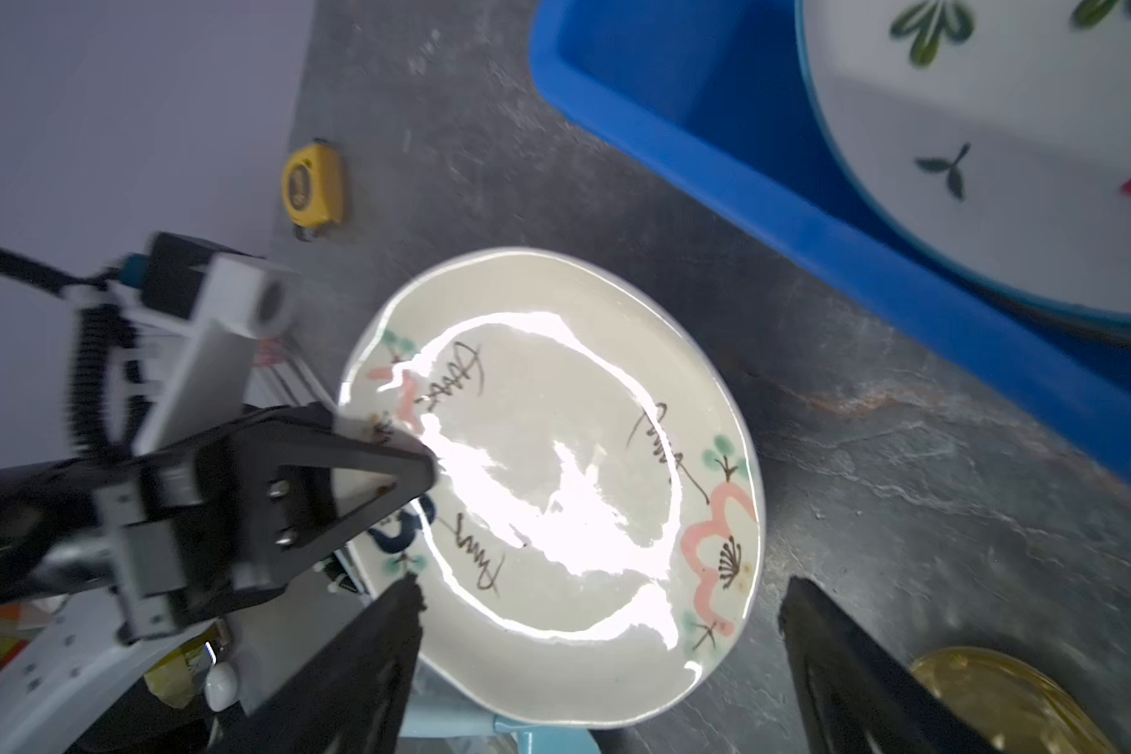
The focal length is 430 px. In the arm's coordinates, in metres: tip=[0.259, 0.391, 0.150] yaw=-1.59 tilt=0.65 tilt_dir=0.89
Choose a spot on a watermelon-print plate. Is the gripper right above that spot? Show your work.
Watermelon-print plate: pixel (1007, 159)
Going straight down, the gripper lands at: (705, 485)
Error right in the image ≈ 0.085 m
Error up in the image ≈ 0.105 m
Image right, in the arm's axes = (cos(yaw), sin(yaw)) = (cos(-1.59), sin(-1.59)) = (-0.019, -1.000)
Image up, in the arm's axes = (-sin(yaw), cos(yaw)) = (1.000, -0.019)
Move = error right × image right + error up × image up = 0.085 × (-0.019, -1.000) + 0.105 × (1.000, -0.019) = (0.103, -0.087) m
New position = tip + move = (0.259, 0.391) + (0.103, -0.087) = (0.362, 0.304) m
Distance to move = √(0.103² + (-0.087)²) = 0.135 m
Lined up (within 0.02 m)? 0.135 ≥ 0.02, so no
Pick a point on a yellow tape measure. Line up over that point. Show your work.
Yellow tape measure: pixel (311, 184)
Going straight down, the gripper lands at: (705, 485)
Error right in the image ≈ -0.338 m
Error up in the image ≈ 0.163 m
Image right, in the arm's axes = (cos(yaw), sin(yaw)) = (cos(-1.59), sin(-1.59)) = (-0.019, -1.000)
Image up, in the arm's axes = (-sin(yaw), cos(yaw)) = (1.000, -0.019)
Move = error right × image right + error up × image up = -0.338 × (-0.019, -1.000) + 0.163 × (1.000, -0.019) = (0.169, 0.335) m
New position = tip + move = (0.259, 0.391) + (0.169, 0.335) = (0.428, 0.726) m
Distance to move = √(0.169² + 0.335²) = 0.375 m
Lined up already (within 0.02 m)? 0.375 ≥ 0.02, so no
